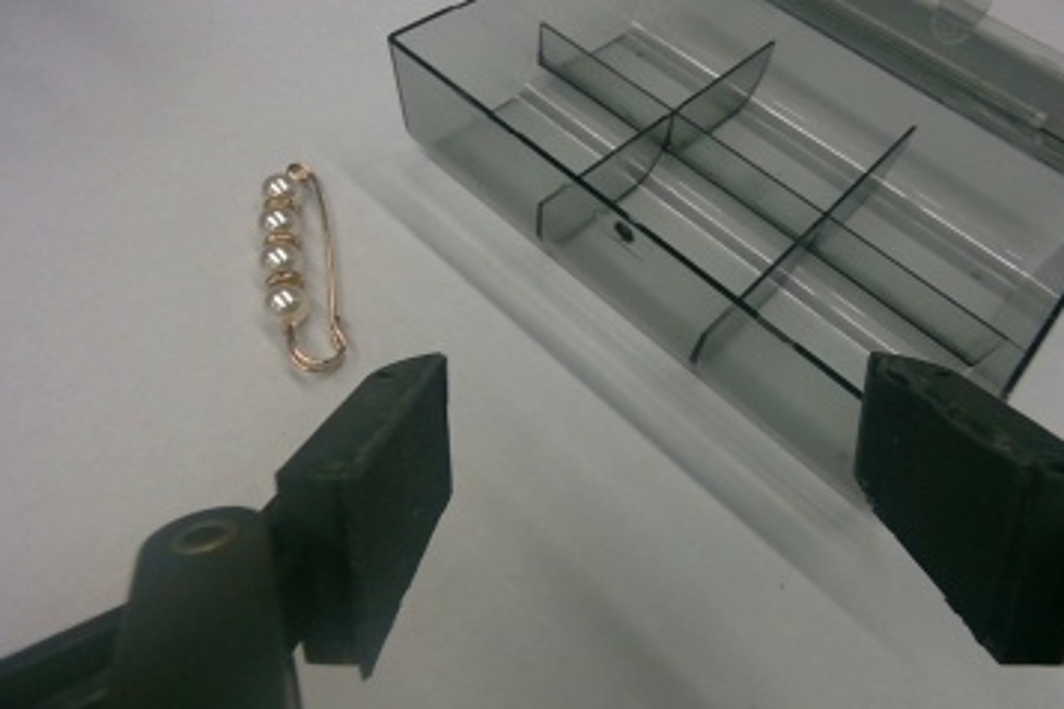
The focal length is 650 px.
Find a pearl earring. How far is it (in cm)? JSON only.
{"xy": [287, 186], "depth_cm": 20.5}
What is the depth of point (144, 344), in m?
0.175
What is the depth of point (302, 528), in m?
0.066
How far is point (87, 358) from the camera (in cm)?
17.1
